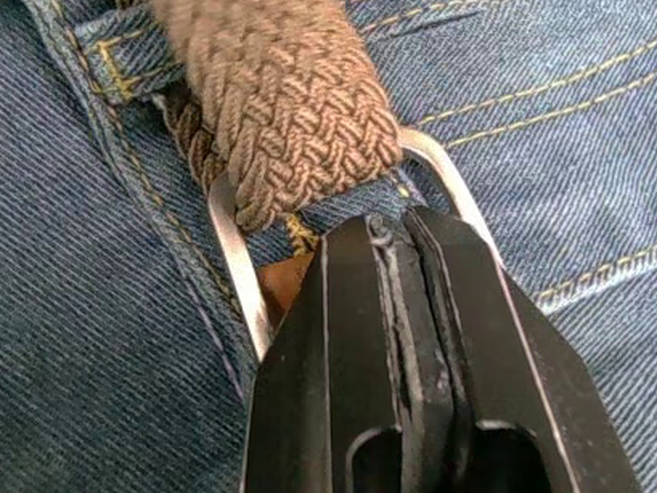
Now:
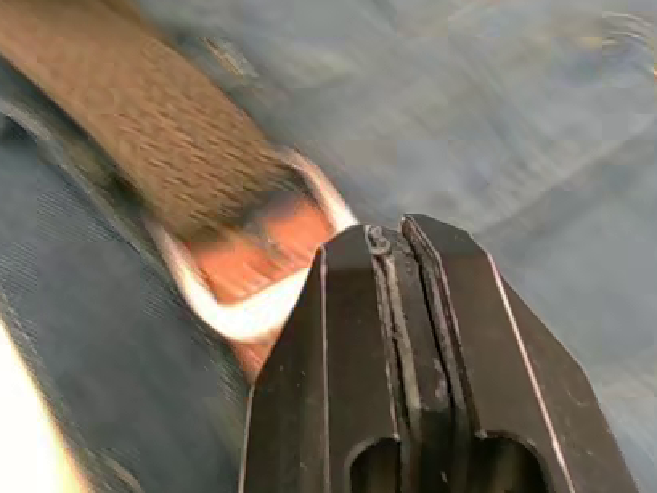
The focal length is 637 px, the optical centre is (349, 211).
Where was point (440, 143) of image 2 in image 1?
[599, 132]
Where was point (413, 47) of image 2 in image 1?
out of view
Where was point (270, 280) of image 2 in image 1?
hidden
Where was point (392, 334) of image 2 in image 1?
on the gripper
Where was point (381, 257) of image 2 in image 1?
on the gripper
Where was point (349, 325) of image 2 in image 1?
on the gripper
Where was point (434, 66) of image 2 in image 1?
[600, 14]
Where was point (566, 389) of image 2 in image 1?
on the gripper
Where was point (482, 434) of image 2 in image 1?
on the gripper
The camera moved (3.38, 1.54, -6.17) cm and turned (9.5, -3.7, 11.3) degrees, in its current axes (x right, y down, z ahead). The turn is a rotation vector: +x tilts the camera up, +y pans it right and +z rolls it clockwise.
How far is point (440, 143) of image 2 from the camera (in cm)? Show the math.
Same point in image 1: (599, 132)
Lens distortion: small
Without the rotation = (599, 132) rotated by (-9.5, 3.7, -11.3) degrees = (633, 185)
Shift in x = 633 − 440 = 193 px
Pixels from centre = 633 − 349 = 284 px
Depth = (focal length × move right − pixels from centre × move ahead) / shift = (637 × 3.38 − 284 × (-6.17)) / 193 = (2153.06 − (-1752.28)) / 193 = 3905.34 / 193 = 20.2 cm
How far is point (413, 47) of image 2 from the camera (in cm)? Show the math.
Same point in image 1: out of view, so can't triangulate
Depth by eye ≈ 22.2 cm
